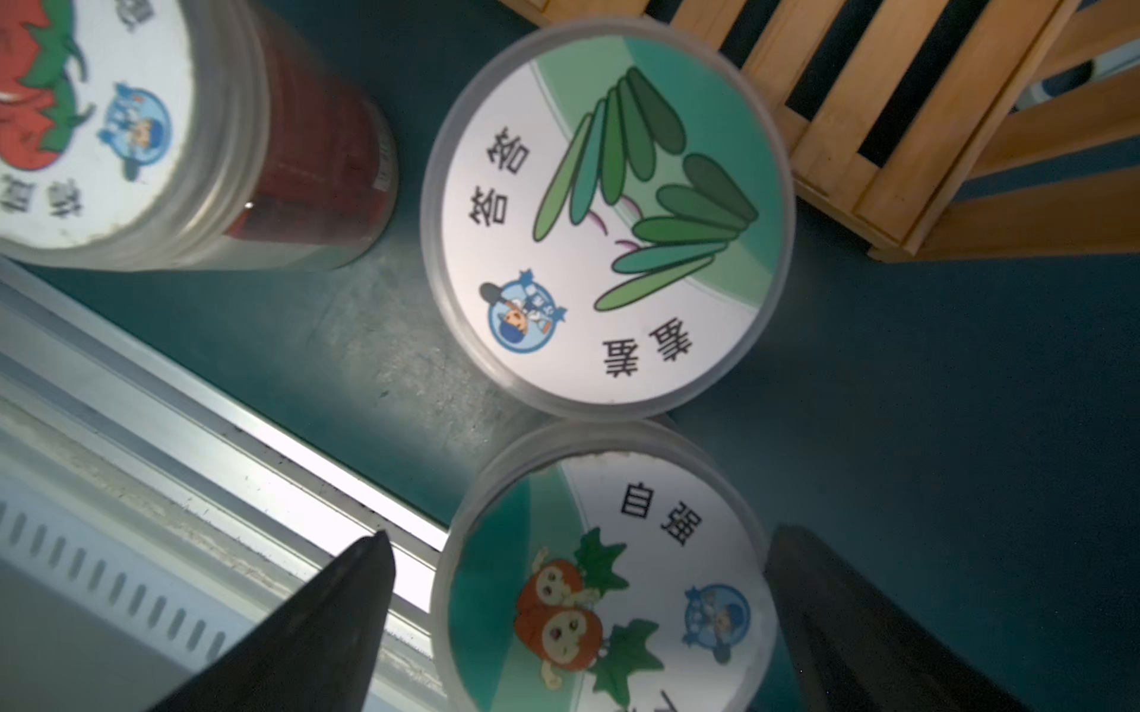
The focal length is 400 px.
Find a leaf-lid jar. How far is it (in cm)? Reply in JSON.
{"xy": [607, 215], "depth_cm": 8.9}
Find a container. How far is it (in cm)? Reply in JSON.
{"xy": [616, 592], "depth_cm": 9.2}
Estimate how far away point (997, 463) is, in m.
0.18
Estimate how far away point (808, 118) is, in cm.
16.4
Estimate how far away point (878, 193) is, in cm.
15.4
